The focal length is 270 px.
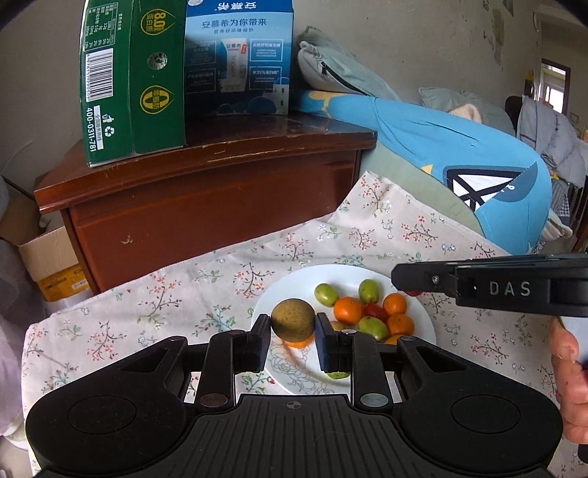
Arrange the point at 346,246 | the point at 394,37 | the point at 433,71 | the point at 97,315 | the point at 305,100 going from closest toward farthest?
the point at 97,315 < the point at 346,246 < the point at 305,100 < the point at 394,37 < the point at 433,71

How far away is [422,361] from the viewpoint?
3.01 inches

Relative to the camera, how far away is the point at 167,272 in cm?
34.2

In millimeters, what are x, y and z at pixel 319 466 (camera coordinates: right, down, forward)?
(5, 38, 38)

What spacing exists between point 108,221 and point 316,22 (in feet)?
2.644

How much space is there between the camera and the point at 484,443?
0.035 metres

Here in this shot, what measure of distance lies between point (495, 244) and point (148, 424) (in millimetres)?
397

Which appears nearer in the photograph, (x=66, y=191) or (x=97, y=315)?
(x=66, y=191)

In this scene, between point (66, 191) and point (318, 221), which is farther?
point (318, 221)

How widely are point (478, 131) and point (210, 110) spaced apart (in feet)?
1.609

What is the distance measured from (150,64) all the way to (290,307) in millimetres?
265

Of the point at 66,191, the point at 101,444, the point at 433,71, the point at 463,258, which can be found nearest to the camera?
the point at 101,444

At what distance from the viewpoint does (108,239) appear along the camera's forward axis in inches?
10.89

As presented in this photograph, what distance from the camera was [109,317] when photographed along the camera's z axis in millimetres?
276

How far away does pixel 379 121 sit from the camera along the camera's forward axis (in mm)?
405

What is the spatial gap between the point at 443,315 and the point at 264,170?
1.004 ft

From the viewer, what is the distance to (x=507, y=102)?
127.2 cm

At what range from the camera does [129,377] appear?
0.208 ft

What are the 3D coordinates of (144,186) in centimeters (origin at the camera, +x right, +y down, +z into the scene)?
(-17.1, -7.7, 27.3)

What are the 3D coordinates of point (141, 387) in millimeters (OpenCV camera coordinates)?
(-42, 37, 60)

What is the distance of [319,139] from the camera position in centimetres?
36.3

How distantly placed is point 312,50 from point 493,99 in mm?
1640

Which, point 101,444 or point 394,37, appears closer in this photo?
point 101,444
